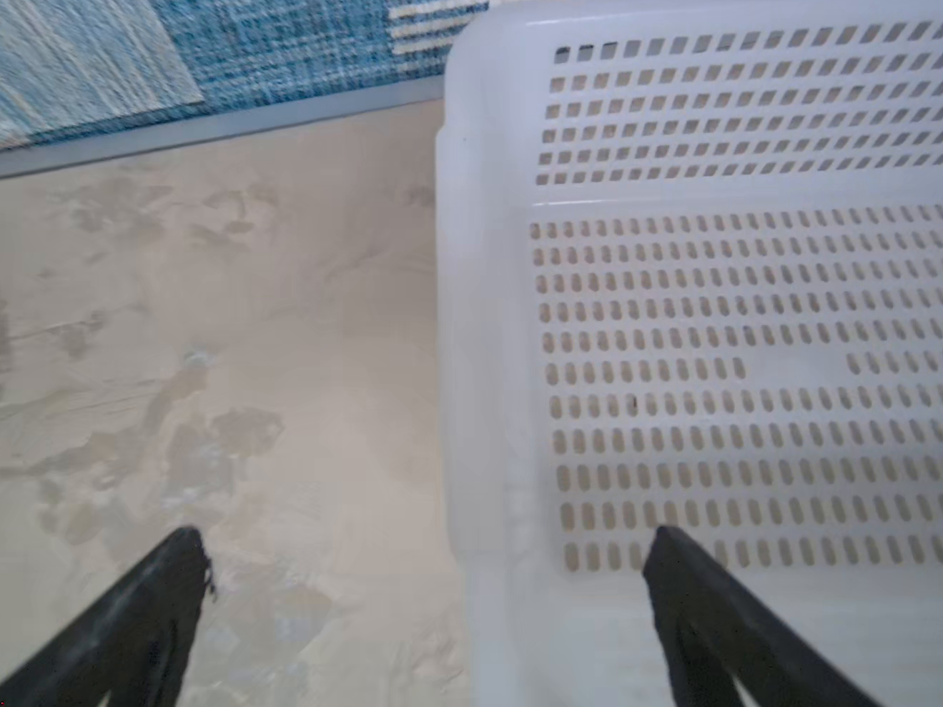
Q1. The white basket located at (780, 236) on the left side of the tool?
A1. nope

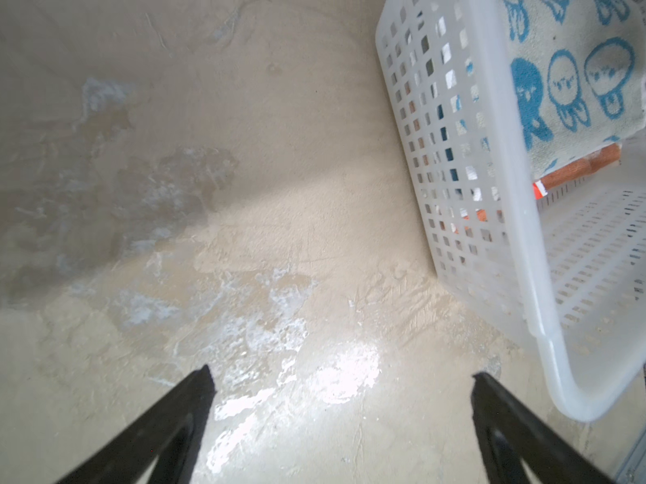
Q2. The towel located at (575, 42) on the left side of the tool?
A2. nope

